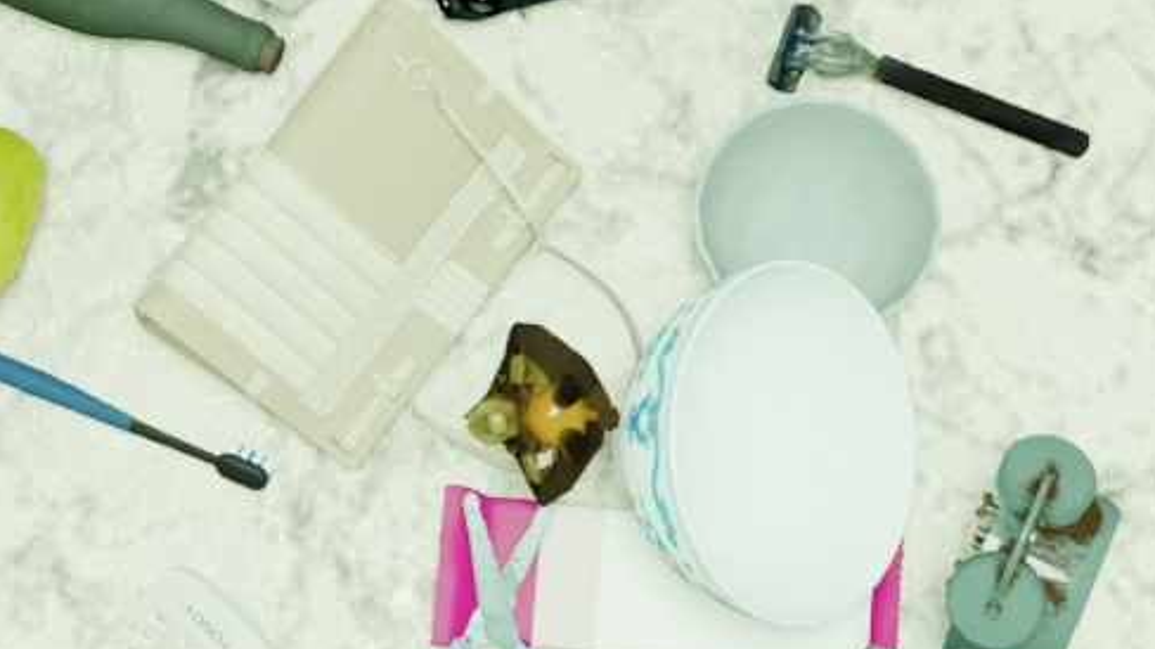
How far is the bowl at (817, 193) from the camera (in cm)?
94.3
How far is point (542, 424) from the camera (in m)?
0.846
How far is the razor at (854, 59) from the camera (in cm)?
96.5
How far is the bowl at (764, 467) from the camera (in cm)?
88.2
